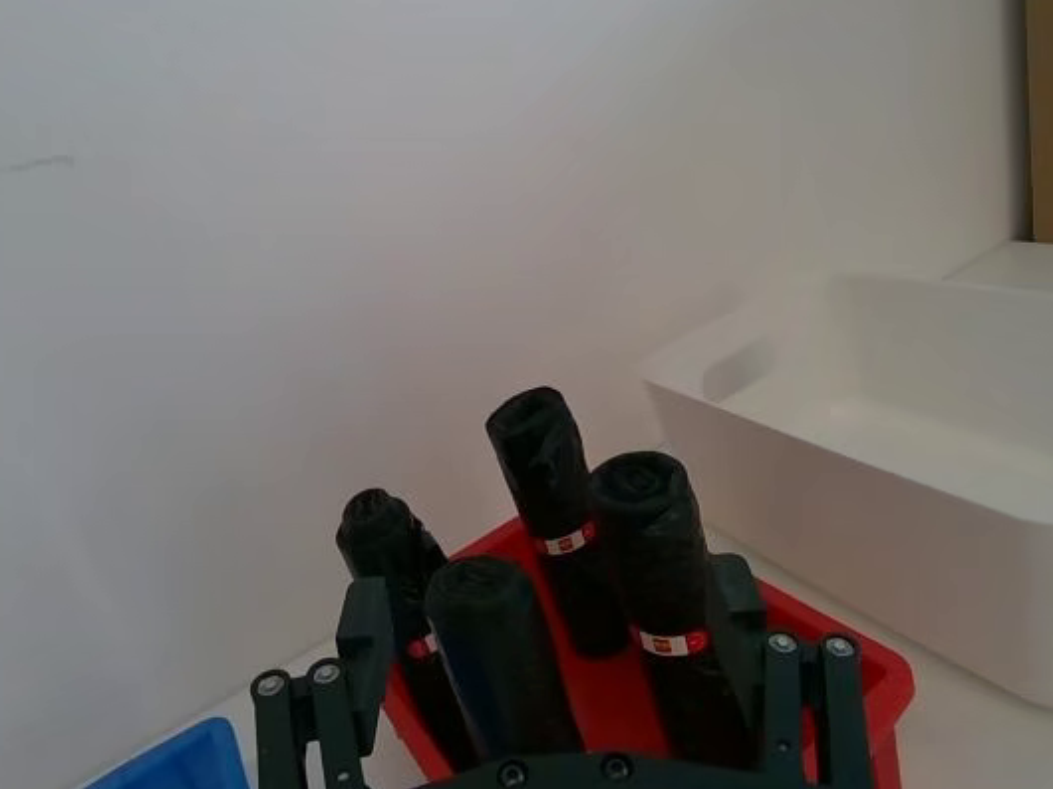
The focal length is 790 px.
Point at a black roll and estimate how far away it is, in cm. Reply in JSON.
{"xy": [533, 430], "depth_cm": 38.6}
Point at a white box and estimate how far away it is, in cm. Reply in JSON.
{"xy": [930, 446], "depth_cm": 53.9}
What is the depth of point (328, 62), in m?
0.476
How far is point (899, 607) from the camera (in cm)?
39.1
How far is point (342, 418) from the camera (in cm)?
50.8
